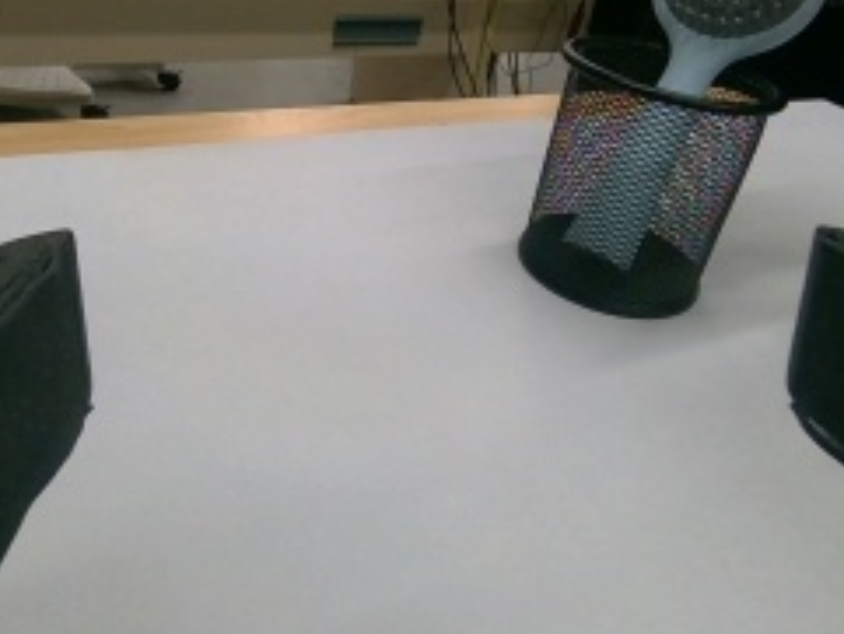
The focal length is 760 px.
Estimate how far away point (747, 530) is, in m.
0.225
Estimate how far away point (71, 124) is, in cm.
48.5
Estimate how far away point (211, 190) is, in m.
0.378
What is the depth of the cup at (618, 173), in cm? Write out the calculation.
True size: about 7.5 cm
Edges: (548, 149), (727, 211)
Size in pixels = sqrt((727 - 548)^2 + (211 - 149)^2) = 189 px
Distance = focal length * true size / size in pixels = 760 * 7.5 / 189 = 30.2 cm
